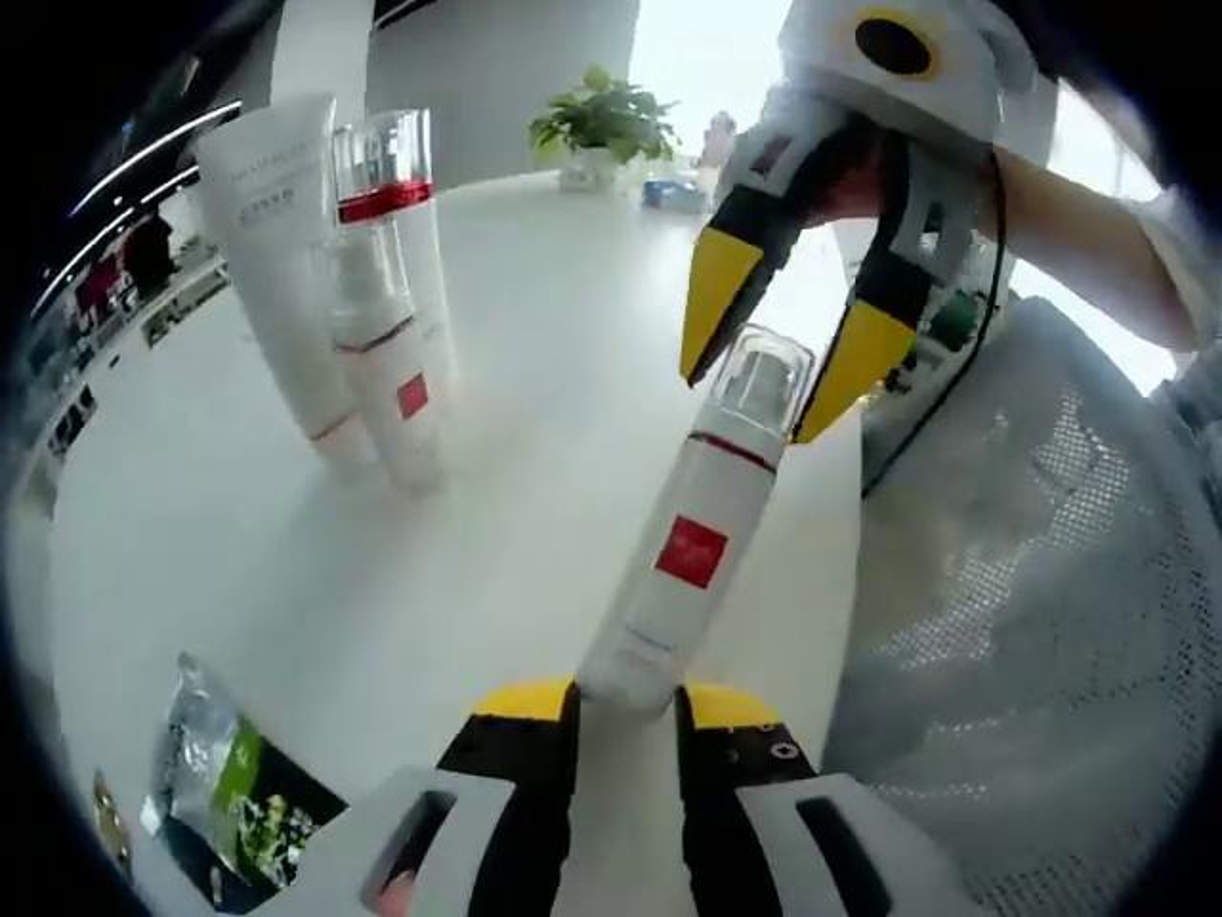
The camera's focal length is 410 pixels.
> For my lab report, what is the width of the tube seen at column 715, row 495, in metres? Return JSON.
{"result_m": 0.028}
